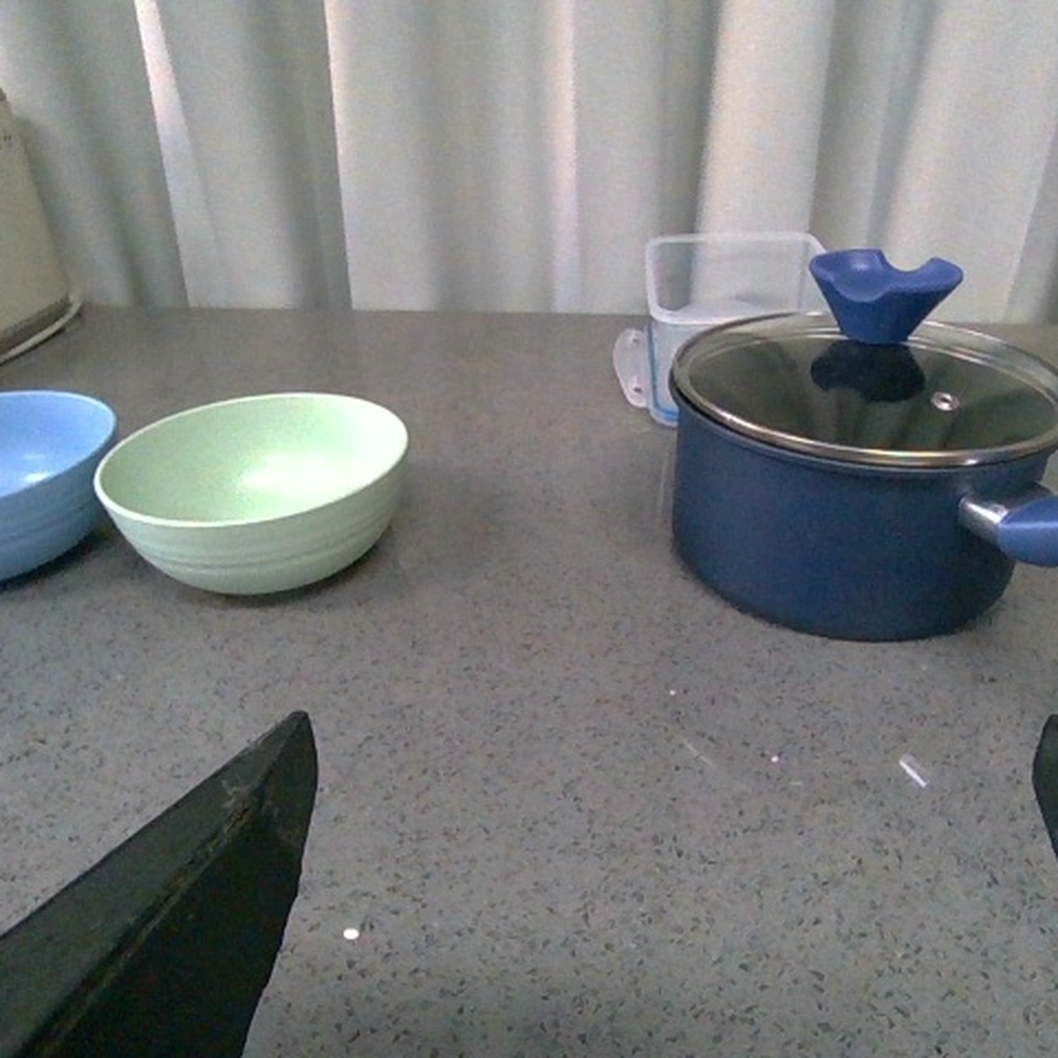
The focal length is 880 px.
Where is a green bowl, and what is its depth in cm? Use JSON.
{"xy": [256, 488], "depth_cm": 45.6}
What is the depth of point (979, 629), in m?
0.379
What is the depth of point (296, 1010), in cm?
23.4
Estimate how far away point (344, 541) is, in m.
0.376
